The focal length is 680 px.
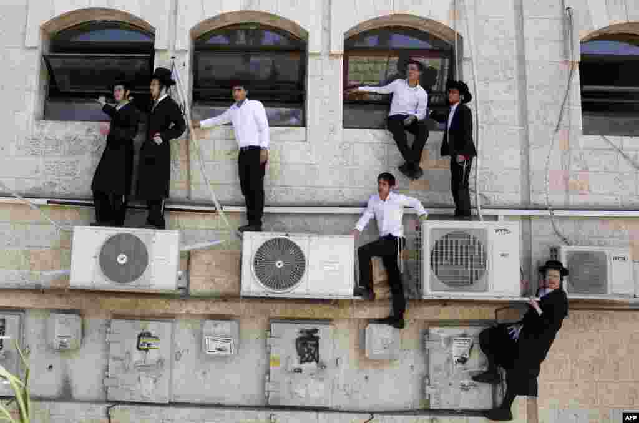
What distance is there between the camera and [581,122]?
8.45 m

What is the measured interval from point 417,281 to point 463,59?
279 centimetres

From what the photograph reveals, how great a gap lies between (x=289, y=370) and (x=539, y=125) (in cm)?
416

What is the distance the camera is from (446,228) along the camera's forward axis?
745cm

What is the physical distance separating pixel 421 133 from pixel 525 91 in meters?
1.49

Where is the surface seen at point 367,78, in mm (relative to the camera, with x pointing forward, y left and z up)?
(8648, -604, 1678)

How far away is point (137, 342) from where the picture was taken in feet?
25.3

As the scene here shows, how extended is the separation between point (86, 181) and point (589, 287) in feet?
19.4

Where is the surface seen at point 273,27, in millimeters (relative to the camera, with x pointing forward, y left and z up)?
(8656, 589, 2335)

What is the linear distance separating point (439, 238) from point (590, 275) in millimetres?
1802

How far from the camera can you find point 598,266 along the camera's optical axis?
7.67 m

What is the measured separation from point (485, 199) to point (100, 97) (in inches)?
183

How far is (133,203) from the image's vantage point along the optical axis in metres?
8.07

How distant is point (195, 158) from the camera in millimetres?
8141

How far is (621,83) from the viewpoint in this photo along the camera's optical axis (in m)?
8.80

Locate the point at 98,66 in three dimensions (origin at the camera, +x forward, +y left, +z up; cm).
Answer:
(843, 272, 179)

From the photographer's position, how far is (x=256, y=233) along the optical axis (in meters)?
7.32

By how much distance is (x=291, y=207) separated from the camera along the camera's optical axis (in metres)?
8.00
